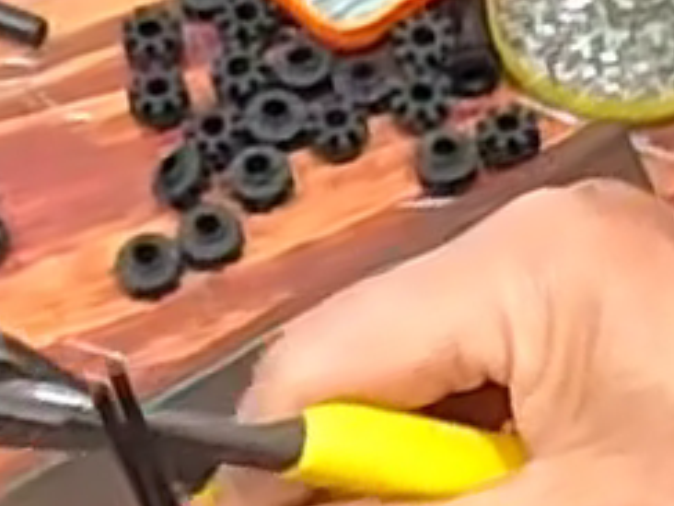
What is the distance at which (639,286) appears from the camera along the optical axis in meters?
0.26

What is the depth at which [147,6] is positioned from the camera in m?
0.57

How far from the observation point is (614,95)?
21.18 inches

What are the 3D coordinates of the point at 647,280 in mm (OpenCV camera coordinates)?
(46, 4, 259)

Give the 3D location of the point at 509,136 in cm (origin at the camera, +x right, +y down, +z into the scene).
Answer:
(5.2, -3.5, 52.4)

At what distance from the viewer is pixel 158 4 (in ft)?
1.86

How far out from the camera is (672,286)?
0.26 m

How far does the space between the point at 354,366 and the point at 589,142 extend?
265 mm

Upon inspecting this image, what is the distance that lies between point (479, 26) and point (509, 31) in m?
0.01

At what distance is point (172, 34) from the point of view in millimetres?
561

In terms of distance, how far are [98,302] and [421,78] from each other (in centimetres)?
12.1

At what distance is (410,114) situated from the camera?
21.16 inches

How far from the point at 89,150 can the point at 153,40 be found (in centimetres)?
4.3

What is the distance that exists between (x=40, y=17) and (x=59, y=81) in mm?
26

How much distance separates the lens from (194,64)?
553 mm

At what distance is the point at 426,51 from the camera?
1.790ft

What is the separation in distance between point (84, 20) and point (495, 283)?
0.33 meters

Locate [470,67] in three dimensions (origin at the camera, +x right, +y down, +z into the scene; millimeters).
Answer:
(41, -57, 540)
